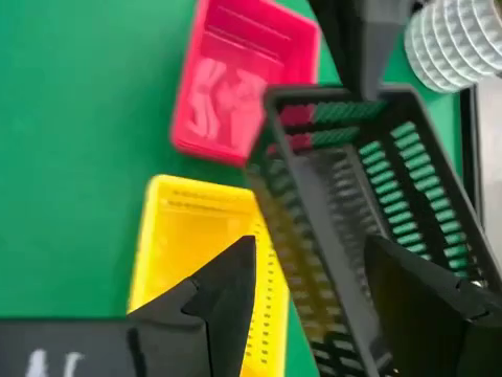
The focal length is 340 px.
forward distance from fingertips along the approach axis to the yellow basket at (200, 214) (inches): 6.7
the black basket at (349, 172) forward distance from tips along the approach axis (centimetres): 10.7
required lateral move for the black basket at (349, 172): right
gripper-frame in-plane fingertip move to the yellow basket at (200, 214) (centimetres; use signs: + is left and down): [+7.8, +6.6]
